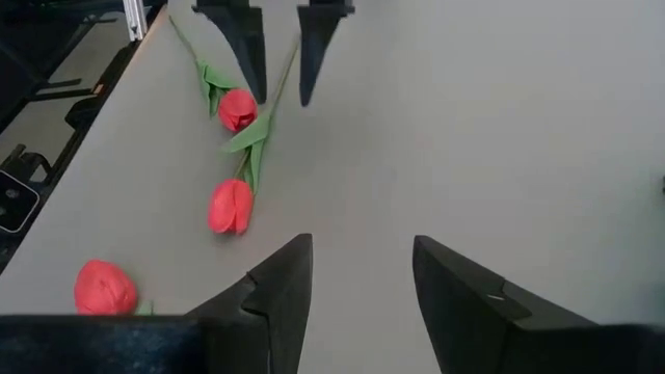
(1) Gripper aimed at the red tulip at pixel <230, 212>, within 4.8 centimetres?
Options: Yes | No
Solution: No
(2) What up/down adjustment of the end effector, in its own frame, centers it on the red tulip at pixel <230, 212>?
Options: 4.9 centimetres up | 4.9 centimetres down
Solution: 4.9 centimetres down
